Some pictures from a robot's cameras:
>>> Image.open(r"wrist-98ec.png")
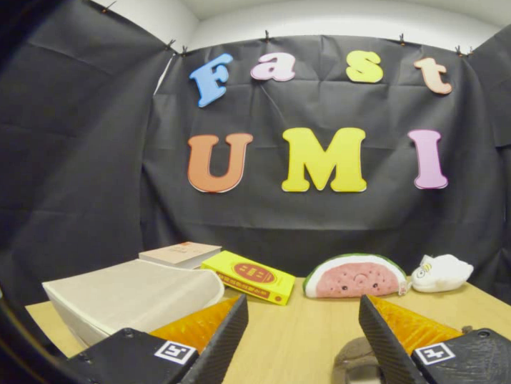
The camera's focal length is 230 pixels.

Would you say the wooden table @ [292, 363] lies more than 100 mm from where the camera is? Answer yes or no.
Yes

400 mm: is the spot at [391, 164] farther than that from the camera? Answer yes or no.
Yes

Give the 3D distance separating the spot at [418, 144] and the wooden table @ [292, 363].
1018 mm

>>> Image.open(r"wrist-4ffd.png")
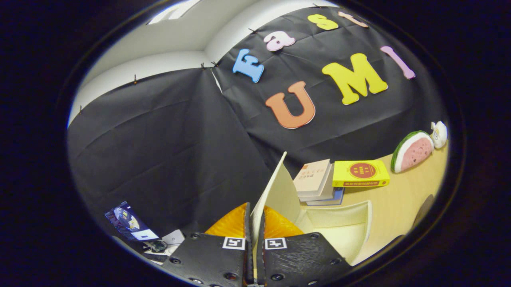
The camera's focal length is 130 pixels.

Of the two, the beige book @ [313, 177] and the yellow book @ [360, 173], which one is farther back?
The beige book

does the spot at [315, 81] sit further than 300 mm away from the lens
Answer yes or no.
Yes

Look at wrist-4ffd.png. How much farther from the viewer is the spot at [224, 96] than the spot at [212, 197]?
233 mm

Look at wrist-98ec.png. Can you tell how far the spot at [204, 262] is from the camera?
628 mm

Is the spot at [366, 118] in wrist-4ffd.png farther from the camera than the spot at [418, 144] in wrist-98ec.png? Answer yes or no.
No

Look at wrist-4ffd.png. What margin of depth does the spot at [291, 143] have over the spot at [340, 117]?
259 mm

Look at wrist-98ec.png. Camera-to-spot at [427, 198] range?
771 mm

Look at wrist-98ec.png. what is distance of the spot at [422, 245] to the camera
758 mm

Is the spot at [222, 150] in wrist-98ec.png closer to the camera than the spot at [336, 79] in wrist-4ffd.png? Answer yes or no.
No

